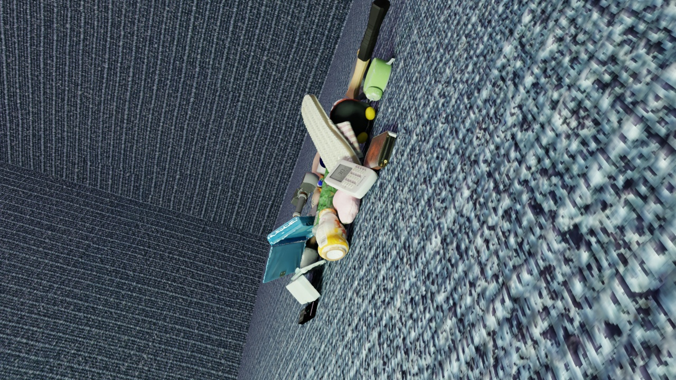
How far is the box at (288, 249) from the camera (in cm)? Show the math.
Endpoints: (314, 216), (263, 282)
Physical size ≈ 19.7 cm
Size in pixels = sqrt((314 - 263)^2 + (282 - 216)^2) = 83 px
Focal length ≈ 480 px
Distance = focal length * physical size / size in pixels = 480 * 19.7 / 83 = 113.9 cm
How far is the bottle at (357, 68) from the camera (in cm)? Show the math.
Endpoints: (364, 51), (351, 94)
Physical size ≈ 13.6 cm
Size in pixels = sqrt((364 - 351)^2 + (94 - 51)^2) = 45 px
Distance = focal length * physical size / size in pixels = 480 * 13.6 / 45 = 145.1 cm
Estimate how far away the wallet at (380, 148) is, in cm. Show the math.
Endpoints: (386, 131), (373, 169)
Physical size ≈ 7.8 cm
Size in pixels = sqrt((386 - 373)^2 + (169 - 131)^2) = 40 px
Distance = focal length * physical size / size in pixels = 480 * 7.8 / 40 = 93.6 cm
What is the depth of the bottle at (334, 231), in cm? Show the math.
Endpoints: (325, 208), (336, 260)
Physical size ≈ 10.8 cm
Size in pixels = sqrt((336 - 325)^2 + (260 - 208)^2) = 53 px
Distance = focal length * physical size / size in pixels = 480 * 10.8 / 53 = 97.8 cm
